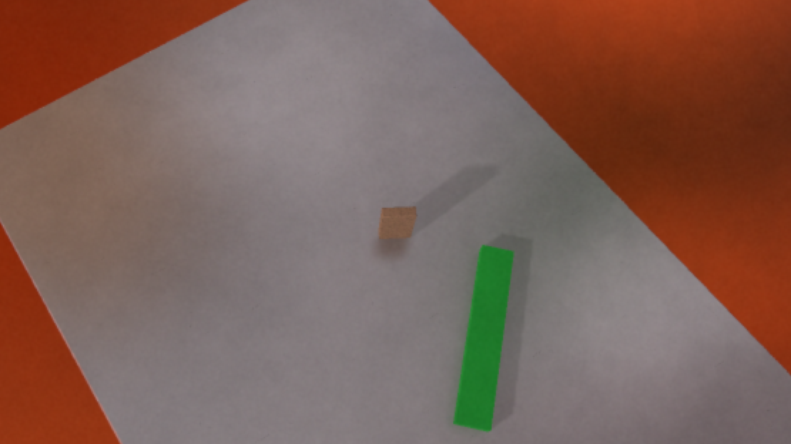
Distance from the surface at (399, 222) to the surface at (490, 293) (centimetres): 11.1
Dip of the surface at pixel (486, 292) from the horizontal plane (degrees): 0
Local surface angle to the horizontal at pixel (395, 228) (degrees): 90
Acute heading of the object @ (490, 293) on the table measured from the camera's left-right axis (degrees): 79
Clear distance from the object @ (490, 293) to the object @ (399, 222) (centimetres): 7.1
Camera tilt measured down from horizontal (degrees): 66
